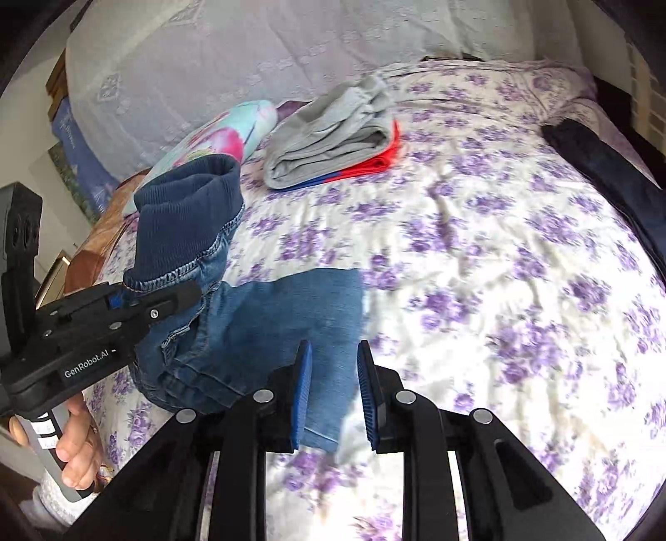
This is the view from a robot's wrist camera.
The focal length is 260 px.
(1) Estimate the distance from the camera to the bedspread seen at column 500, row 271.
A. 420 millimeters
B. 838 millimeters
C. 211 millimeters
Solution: C.
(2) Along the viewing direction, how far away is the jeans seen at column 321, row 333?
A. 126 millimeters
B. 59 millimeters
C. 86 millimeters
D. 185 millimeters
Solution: D.
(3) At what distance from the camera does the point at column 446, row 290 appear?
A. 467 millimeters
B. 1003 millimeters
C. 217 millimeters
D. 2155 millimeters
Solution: C.
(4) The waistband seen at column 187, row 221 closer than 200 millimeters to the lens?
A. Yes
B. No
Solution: A.
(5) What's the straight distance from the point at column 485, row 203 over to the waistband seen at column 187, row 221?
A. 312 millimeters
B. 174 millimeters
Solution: A.
